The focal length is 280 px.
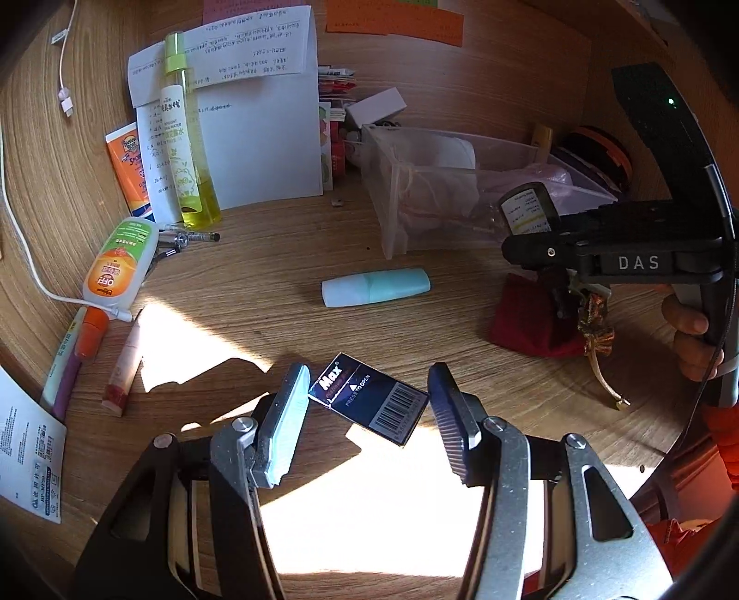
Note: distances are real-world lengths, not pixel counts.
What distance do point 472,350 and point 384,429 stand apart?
83 mm

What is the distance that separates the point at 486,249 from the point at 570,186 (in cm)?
10.3

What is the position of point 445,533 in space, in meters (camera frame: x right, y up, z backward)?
(0.033, -0.104, -0.090)

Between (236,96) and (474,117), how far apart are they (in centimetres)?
37.4

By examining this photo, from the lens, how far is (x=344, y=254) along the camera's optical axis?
226 mm

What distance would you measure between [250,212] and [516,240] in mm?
261

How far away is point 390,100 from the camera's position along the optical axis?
0.963ft

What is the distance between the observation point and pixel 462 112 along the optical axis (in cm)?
37.9

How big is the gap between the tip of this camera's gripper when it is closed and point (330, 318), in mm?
57

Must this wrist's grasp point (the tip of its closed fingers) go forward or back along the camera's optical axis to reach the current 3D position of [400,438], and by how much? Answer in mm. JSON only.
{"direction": "back", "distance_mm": 29}

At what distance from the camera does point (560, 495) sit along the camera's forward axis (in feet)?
0.158

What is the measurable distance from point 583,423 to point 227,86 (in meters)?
0.399

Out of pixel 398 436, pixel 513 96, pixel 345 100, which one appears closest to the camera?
pixel 398 436

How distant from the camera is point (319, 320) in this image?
0.577 feet

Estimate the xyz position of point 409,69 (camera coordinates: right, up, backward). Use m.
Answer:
(0.058, 0.343, -0.318)

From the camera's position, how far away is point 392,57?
30.0cm

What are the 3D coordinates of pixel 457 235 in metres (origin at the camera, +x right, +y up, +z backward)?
(0.072, 0.052, -0.222)

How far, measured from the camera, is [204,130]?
0.730 feet

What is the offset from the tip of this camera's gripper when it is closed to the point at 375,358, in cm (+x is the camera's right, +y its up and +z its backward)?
(0.3, 0.1, -2.6)

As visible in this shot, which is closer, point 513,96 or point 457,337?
point 457,337

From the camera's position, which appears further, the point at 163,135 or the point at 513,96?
the point at 513,96

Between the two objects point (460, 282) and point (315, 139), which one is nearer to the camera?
point (460, 282)

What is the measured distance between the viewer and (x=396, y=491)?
0.106m

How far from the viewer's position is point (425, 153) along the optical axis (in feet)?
0.713

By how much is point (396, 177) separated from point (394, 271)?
64 millimetres

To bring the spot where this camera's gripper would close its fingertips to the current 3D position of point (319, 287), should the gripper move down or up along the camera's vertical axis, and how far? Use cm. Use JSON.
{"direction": "up", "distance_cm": 4.3}

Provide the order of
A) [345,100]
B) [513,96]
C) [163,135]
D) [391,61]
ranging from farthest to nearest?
[513,96] > [391,61] > [345,100] > [163,135]
